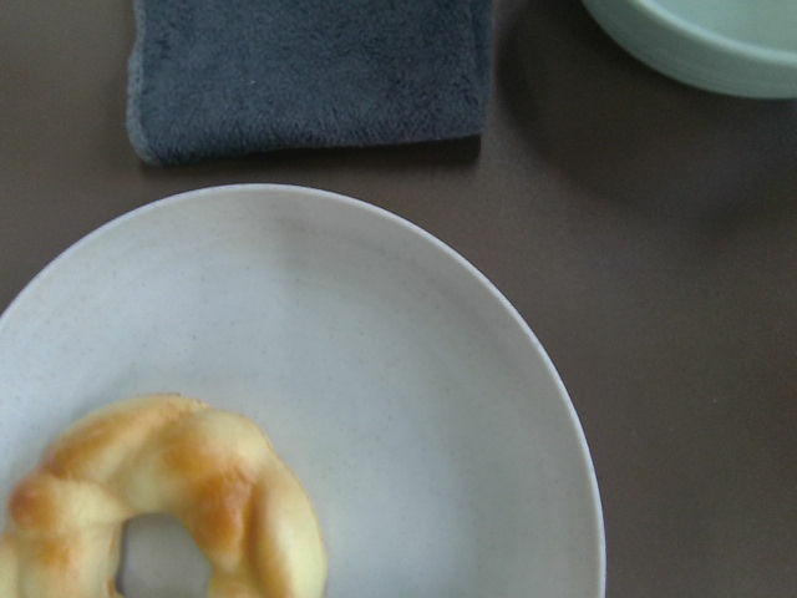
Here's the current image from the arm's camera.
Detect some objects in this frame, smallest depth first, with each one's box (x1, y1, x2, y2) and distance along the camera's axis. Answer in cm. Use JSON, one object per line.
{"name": "braided bread ring", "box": [0, 395, 326, 598], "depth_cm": 16.6}
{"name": "white plate", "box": [0, 186, 604, 598], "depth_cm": 18.2}
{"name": "dark gray cloth", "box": [127, 0, 491, 164], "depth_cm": 21.1}

